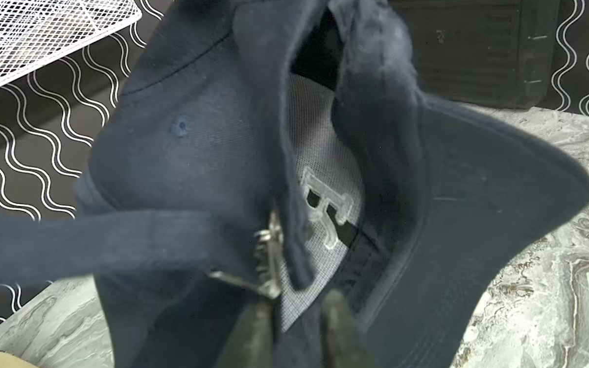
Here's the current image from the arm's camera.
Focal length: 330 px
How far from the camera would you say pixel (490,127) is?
0.082 m
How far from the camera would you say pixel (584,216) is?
0.382 m
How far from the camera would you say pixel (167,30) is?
0.129 m
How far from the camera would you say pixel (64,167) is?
0.540 m
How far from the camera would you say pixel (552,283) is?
0.351 m
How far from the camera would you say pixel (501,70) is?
0.484 m
